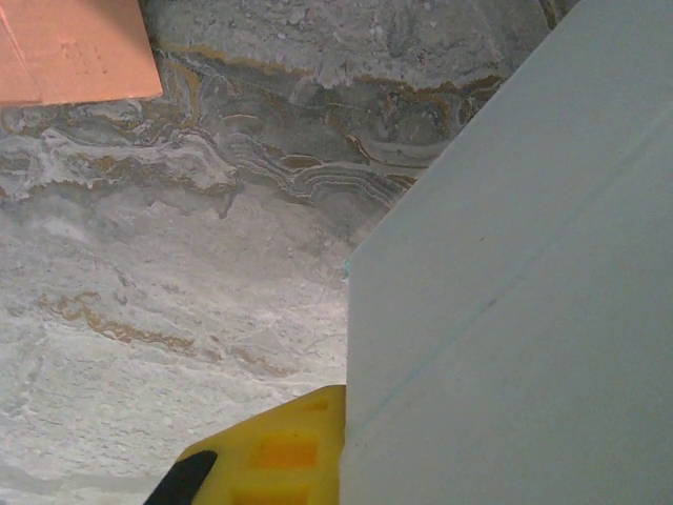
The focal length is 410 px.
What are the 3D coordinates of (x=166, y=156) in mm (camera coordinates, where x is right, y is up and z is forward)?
(-73, 41, 172)

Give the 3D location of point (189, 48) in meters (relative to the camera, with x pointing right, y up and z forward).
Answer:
(-0.059, 0.079, 0.159)

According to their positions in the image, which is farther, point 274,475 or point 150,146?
point 150,146

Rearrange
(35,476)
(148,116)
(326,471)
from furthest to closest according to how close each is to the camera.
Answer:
(35,476)
(148,116)
(326,471)

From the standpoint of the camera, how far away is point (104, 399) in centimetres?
21.0

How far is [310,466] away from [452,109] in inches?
6.24

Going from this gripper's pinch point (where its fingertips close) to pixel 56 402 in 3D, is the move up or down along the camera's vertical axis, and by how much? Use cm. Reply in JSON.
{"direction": "down", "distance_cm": 4.1}

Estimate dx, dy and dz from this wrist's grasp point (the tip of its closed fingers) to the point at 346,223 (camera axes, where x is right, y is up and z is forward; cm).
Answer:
(0.1, 4.9, 9.7)

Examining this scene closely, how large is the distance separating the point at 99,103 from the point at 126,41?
29 mm

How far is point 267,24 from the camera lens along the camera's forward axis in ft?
0.522

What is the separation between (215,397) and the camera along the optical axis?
0.708 feet

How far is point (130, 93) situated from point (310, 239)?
0.308 feet

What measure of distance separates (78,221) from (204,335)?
0.249ft

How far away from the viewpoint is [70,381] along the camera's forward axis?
0.671 feet

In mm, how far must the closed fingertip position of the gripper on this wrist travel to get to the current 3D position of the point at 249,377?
133

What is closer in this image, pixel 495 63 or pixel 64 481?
pixel 495 63

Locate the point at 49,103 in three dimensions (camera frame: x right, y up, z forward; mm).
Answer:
(-113, 58, 158)

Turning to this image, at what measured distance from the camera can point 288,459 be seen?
6.5cm

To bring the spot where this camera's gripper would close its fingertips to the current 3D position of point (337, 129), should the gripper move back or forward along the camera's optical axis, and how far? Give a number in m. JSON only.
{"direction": "forward", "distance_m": 0.083}

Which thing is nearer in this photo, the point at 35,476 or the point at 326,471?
the point at 326,471

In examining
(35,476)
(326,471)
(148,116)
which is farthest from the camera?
(35,476)

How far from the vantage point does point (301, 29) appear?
16.1cm

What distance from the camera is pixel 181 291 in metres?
0.194

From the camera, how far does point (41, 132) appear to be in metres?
0.164

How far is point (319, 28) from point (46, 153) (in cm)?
12.1

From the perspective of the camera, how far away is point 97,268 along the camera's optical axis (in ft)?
0.609

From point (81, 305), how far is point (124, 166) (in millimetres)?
71
